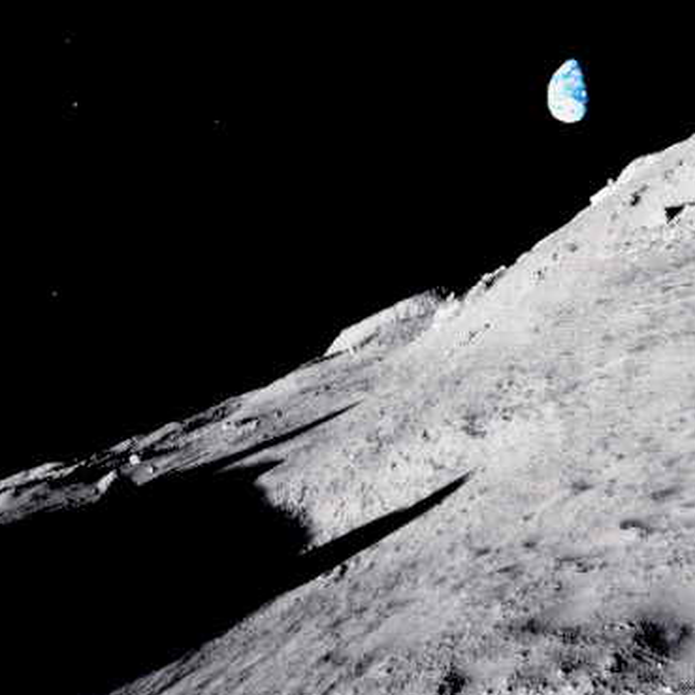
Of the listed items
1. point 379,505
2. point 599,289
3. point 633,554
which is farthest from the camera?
point 599,289

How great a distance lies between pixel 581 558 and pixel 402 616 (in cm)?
323

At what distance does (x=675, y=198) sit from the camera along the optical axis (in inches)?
2165

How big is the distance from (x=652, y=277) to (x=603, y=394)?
879 inches

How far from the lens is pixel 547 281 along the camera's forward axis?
6179 cm

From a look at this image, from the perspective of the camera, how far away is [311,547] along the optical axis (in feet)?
91.8

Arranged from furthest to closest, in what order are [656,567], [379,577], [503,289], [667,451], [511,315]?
[503,289]
[511,315]
[379,577]
[667,451]
[656,567]

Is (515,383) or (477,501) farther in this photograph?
(515,383)

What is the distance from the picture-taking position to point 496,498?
1826cm

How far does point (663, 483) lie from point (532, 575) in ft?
10.2

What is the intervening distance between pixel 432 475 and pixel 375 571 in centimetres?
1217

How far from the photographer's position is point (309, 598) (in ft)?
61.6

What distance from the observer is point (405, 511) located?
2580 cm

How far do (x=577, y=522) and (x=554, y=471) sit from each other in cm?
722

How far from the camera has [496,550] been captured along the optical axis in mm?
11561

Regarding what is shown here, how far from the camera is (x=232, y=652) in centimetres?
1508

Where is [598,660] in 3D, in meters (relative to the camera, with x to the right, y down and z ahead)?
(2.04, 2.57, 4.98)

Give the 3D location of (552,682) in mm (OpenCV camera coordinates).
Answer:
(1656, 2740, 4924)

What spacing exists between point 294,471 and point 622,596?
1709 inches

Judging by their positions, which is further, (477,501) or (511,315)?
(511,315)

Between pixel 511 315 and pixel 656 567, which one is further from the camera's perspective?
pixel 511 315

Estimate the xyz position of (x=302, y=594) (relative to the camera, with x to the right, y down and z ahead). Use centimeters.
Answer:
(-159, 845, 2026)

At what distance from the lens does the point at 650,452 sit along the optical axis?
12879mm
